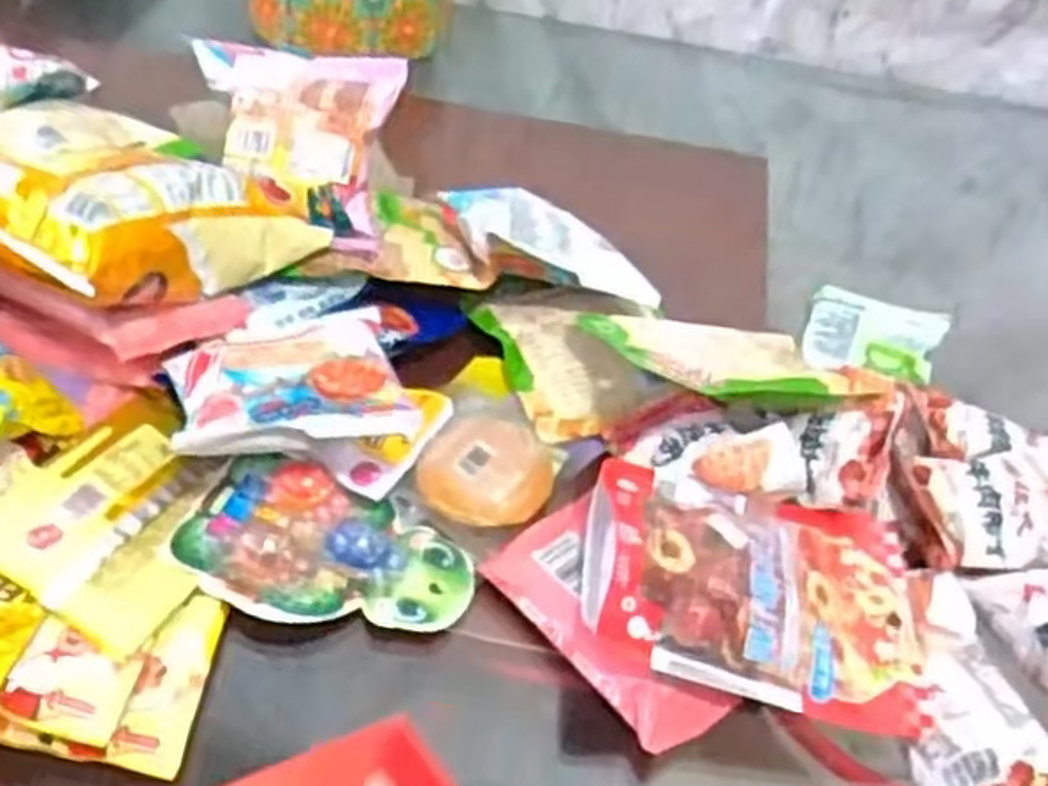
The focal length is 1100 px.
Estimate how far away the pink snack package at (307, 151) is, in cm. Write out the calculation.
Opposite edges: (176, 109), (393, 109)
True span ≈ 13.6 cm
Span in the image = 393 − 176 = 217 px
Depth = focal length × true span ÷ span in the image = 1100 × 13.6 ÷ 217 = 68.9 cm
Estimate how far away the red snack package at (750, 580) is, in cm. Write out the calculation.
Opposite edges: (582, 558), (921, 636)
True span ≈ 17.0 cm
Span in the image = √((921 − 582)² + (636 − 558)²) = 348 px
Depth = focal length × true span ÷ span in the image = 1100 × 17.0 ÷ 348 = 53.7 cm
